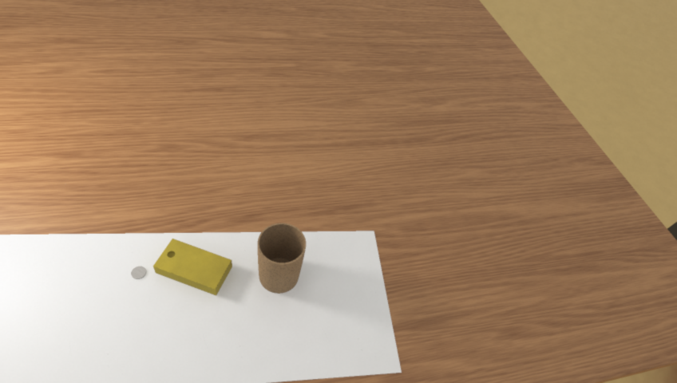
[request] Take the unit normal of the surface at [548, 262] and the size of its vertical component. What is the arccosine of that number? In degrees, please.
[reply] 0
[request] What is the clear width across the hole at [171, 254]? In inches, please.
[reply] 0.5
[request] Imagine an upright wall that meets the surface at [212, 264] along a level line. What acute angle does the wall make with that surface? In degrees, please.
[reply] 90
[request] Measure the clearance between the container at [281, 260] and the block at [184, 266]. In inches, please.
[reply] 1.6
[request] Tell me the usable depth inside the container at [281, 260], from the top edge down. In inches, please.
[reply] 3.6
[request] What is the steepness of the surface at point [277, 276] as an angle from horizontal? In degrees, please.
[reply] 88
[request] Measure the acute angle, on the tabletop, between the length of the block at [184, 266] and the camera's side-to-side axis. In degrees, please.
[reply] 17
